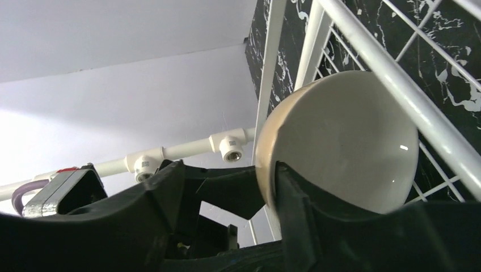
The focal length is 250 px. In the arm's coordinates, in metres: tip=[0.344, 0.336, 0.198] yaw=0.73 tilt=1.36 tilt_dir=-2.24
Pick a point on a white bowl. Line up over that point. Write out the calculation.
White bowl: at (340, 131)
Where the gripper would land: (264, 159)
Gap right in the picture ≈ -0.017 m, ignoring height (the point only appears right of the landing spot because of the viewpoint)
Gap up in the picture ≈ -0.018 m, ignoring height (the point only appears above the landing spot because of the viewpoint)
Picture right, in the arm's axes = (cos(yaw), sin(yaw)) = (cos(0.73), sin(0.73)) = (0.745, 0.667)
Picture up, in the arm's axes = (-sin(yaw), cos(yaw)) = (-0.667, 0.745)
Move = gap right · picture right + gap up · picture up = -0.017 · (0.745, 0.667) + (-0.018) · (-0.667, 0.745) = (-0.001, -0.025) m
New position = tip + move = (0.344, 0.336) + (-0.001, -0.025) = (0.343, 0.311) m
Distance to move = √((-0.001)² + (-0.025)²) = 0.025 m
Lined up to begin with (within 0.02 m)? 0.025 ≥ 0.02, so no
